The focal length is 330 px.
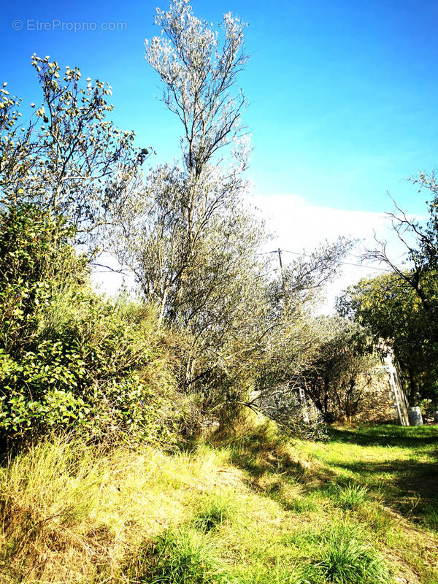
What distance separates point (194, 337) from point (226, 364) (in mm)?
893

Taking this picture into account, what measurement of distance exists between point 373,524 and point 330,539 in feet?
3.79

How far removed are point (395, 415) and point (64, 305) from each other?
1562 cm

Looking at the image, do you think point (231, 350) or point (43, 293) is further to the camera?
point (231, 350)

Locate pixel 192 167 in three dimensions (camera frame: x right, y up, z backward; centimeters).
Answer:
(-65, 305, -799)

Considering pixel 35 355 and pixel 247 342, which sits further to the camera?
pixel 247 342

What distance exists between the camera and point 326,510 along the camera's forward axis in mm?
4805

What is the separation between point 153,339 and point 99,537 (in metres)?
2.66

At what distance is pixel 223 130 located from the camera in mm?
8023

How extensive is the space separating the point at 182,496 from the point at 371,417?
13.2m

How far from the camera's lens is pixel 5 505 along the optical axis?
3.09 m

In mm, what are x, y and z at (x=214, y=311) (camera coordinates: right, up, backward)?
(-88, -423, -7129)

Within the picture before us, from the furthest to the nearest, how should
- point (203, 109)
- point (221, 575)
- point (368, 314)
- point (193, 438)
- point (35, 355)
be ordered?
1. point (368, 314)
2. point (203, 109)
3. point (193, 438)
4. point (35, 355)
5. point (221, 575)

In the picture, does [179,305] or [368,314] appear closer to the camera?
[179,305]

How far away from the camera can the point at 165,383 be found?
509cm

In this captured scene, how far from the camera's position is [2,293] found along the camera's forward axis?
386cm

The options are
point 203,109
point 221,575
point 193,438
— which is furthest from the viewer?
point 203,109

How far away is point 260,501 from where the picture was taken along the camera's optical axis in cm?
501

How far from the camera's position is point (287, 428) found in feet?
24.1

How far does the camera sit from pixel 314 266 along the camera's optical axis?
8742 millimetres

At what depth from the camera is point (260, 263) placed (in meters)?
7.98

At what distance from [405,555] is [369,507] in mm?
965

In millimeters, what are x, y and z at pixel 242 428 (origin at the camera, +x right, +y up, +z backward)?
(571, -3295, -7844)
